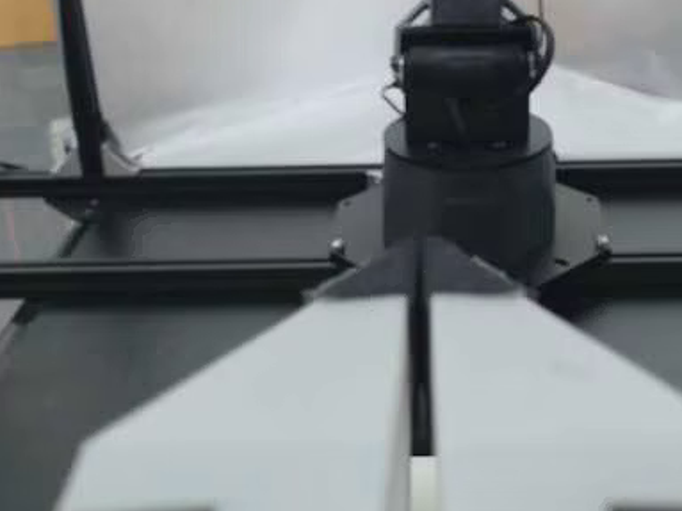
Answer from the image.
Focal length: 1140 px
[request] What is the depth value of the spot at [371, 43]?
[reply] Somewhere near 118.8 cm.
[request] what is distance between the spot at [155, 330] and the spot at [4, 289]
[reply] Approximately 13.0 cm.
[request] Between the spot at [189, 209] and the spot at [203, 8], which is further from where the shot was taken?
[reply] Farther: the spot at [203, 8]
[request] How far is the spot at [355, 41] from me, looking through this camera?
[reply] It's 118.2 cm away.
